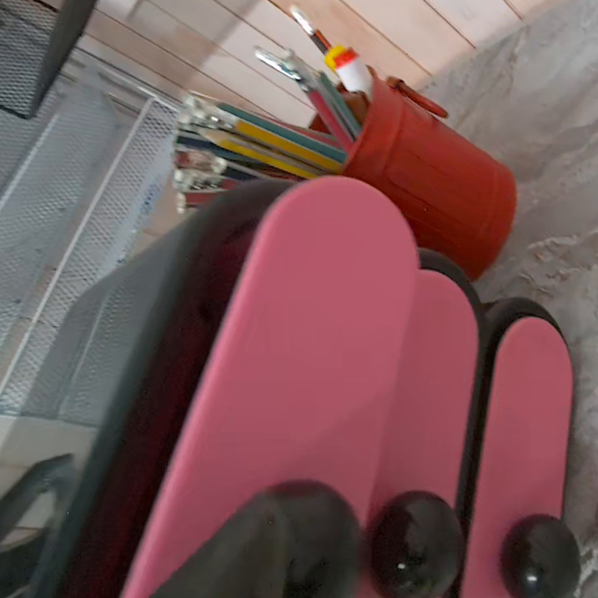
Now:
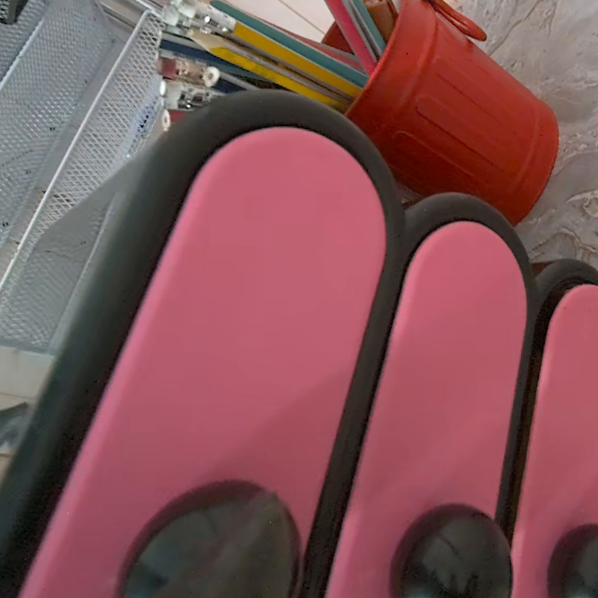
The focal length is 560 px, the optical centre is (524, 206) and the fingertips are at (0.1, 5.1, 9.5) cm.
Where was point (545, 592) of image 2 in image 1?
[498, 572]
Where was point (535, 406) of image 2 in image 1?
[486, 421]
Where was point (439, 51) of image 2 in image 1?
[406, 130]
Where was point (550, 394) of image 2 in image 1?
[498, 411]
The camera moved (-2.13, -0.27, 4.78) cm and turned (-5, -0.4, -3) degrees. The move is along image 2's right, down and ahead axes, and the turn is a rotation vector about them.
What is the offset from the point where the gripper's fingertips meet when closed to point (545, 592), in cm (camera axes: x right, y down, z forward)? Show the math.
In image 1: (498, 572)
Lens distortion: small
Without the rotation = (498, 572) rotated by (5, 0.4, 3) degrees = (486, 504)
Parallax in y = 504 − 592 = -88 px
Pixels from centre = 504 − 206 = 298 px
Depth = (focal length × move down − pixels from centre × move ahead) ÷ parallax = (560 × (-0.27) − 298 × 4.78) ÷ (-88) = (-151.2 − 1424.44) ÷ (-88) = -1575.64 ÷ (-88) = 17.9 cm
Right of the camera ≈ 0.7 cm
Down from the camera ≈ 11.6 cm
Offset = (right, down, depth) − fingertips = (0.7, 11.6, 17.9) − (0.1, 5.1, 9.5) = (0.6, 6.5, 8.4) cm
Between the fingers? no
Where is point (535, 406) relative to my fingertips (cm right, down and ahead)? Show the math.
In image 1: (486, 421)
Lens distortion: small
Without the rotation = (486, 421) rotated by (5, 0.4, 3) degrees = (481, 364)
Parallax in x = 481 − 535 = -54 px
Pixels from centre = 481 − 524 = -43 px
Depth = (focal length × move right − pixels from centre × move ahead) ÷ parallax = (560 × (-2.13) − (-43) × 4.78) ÷ (-54) = (-1192.8 − (-205.54)) ÷ (-54) = -987.26 ÷ (-54) = 18.3 cm
Right of the camera ≈ 0.3 cm
Down from the camera ≈ 6.1 cm
Offset = (right, down, depth) − fingertips = (0.3, 6.1, 18.3) − (0.1, 5.1, 9.5) = (0.2, 1.0, 8.8) cm
Between the fingers? no
